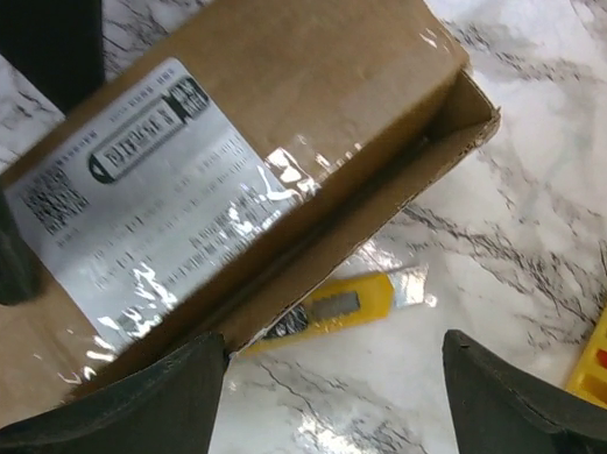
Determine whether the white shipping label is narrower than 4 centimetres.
Nope.
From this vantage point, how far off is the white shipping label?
About 14 centimetres.
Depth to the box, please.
About 14 centimetres.
